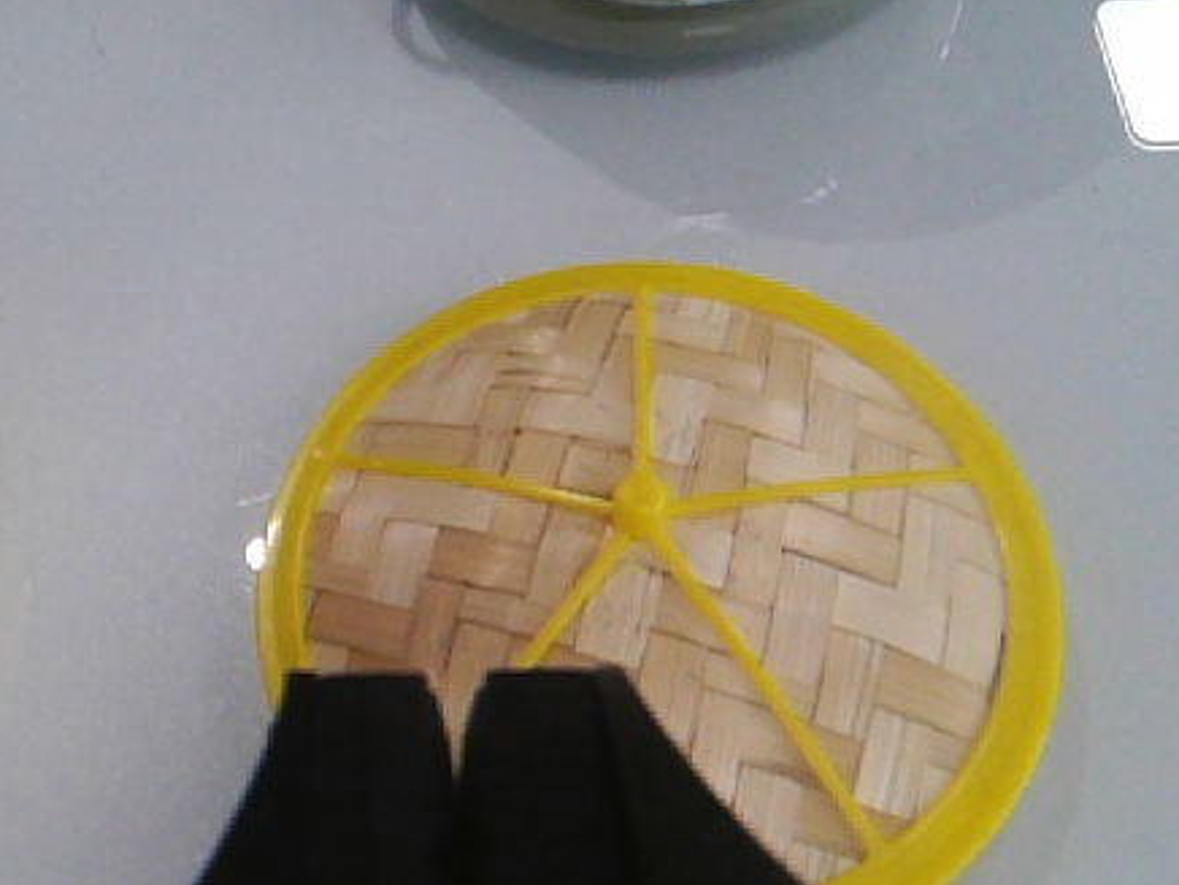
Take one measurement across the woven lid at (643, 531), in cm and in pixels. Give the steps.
Actual span: about 21.7 cm
Endpoints: (334, 404), (1052, 700)
Span in pixels = sqrt((1052 - 334)^2 + (700 - 404)^2) = 777 px
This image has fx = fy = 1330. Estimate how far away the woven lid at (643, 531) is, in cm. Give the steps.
Distance from the camera = focal length * actual span / span in pixels = 1330 * 21.7 / 777 = 37.1 cm
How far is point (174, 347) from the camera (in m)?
0.467
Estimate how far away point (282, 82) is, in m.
0.541
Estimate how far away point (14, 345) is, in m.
0.474
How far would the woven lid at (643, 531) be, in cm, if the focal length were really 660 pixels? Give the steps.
Distance from the camera = focal length * actual span / span in pixels = 660 * 21.7 / 777 = 18.4 cm
